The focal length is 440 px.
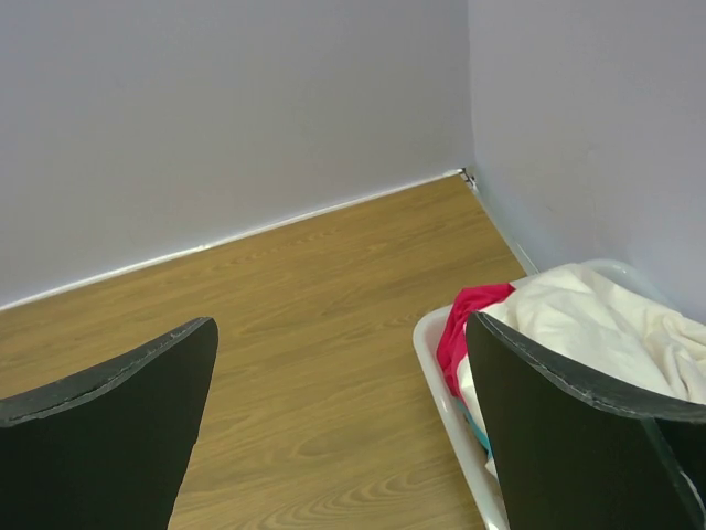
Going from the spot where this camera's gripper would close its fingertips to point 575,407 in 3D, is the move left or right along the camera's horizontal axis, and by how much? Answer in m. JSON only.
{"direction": "right", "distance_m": 0.044}

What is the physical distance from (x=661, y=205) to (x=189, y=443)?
462 mm

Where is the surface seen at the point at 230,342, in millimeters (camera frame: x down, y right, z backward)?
(114, -192, -668)

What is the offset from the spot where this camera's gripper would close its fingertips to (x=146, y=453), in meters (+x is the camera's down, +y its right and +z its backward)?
(0.023, -0.043, 0.050)

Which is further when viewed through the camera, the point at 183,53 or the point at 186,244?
the point at 186,244

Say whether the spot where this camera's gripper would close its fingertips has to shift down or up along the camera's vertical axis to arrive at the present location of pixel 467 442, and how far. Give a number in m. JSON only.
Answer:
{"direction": "down", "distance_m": 0.137}

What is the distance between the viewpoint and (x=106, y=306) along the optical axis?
790 millimetres

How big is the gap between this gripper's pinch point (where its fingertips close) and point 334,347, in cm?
48.3

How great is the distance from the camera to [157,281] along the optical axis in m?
0.81

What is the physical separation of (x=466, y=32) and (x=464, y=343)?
51.6cm

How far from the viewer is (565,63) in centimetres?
48.9

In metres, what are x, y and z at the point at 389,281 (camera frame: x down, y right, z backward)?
(0.020, 0.055, -0.688)

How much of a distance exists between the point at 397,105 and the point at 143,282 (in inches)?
22.22

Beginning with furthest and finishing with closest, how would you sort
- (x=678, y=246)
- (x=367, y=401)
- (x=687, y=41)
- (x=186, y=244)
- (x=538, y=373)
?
1. (x=186, y=244)
2. (x=367, y=401)
3. (x=678, y=246)
4. (x=687, y=41)
5. (x=538, y=373)

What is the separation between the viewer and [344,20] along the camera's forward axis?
0.65 m

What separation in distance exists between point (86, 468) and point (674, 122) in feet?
1.53

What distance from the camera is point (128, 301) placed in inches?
30.85

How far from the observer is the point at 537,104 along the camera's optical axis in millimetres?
568

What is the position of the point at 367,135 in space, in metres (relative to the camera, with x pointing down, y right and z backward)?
(-0.237, 0.023, -0.776)

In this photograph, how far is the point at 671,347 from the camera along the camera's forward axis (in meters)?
0.34

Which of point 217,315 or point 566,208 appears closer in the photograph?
point 566,208

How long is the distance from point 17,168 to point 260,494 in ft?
2.13

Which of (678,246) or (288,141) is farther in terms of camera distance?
(288,141)

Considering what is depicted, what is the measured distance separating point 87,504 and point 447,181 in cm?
81.4

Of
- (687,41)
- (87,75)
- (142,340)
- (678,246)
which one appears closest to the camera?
(687,41)

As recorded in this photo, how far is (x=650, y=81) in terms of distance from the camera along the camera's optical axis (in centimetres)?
38.3

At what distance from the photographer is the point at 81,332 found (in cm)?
75.5
